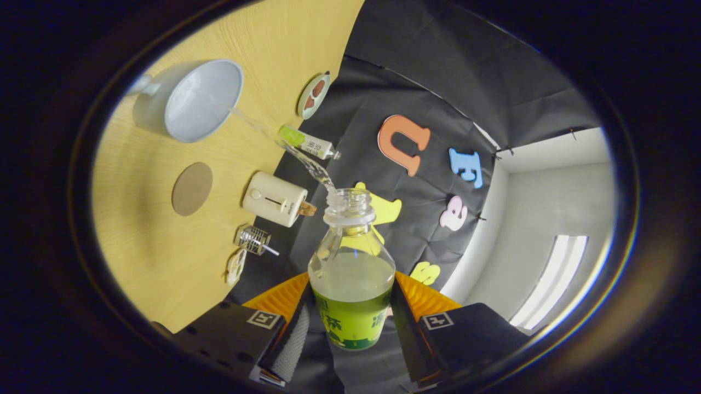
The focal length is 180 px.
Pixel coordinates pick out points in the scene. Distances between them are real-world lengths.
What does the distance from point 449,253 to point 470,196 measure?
491 millimetres

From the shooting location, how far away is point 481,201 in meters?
1.123

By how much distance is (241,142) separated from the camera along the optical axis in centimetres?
35.5

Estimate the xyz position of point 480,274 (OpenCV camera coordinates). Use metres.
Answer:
(1.293, 0.883, 1.318)

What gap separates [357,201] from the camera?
103 millimetres

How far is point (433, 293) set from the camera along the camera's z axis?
90 mm

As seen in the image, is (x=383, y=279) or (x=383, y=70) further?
(x=383, y=70)

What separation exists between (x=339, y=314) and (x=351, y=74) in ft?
3.385

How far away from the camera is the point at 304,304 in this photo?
0.290 ft

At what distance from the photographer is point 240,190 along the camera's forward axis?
18.04 inches

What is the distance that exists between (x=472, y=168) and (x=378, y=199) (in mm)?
784

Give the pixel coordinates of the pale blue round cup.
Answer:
(201, 101)

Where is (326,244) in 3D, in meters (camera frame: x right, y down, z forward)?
(-0.018, 0.031, 0.106)

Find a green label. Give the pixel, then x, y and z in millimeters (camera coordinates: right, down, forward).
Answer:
(351, 315), at (-2, 86, 92)

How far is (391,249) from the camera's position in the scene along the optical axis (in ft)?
3.070

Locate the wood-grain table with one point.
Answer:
(153, 246)

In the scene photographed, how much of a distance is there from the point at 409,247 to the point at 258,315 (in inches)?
39.67

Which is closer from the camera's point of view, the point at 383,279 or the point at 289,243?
the point at 383,279

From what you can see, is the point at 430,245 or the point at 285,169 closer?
the point at 285,169

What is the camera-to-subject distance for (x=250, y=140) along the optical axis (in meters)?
0.389
